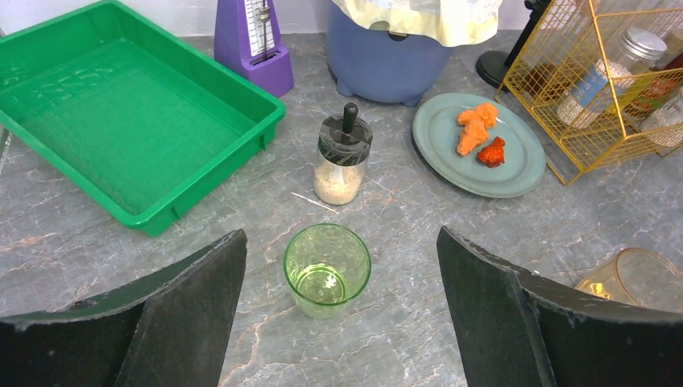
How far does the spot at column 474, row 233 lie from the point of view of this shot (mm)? I'd say 479 millimeters.
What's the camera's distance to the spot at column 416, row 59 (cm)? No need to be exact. 50 centimeters.
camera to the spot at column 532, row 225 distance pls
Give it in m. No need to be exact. That's 0.50 meters.
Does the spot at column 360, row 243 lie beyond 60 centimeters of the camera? Nope
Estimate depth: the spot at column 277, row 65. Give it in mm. It's 532 millimeters away.
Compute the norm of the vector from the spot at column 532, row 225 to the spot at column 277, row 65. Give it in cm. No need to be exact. Looks like 45 centimeters.
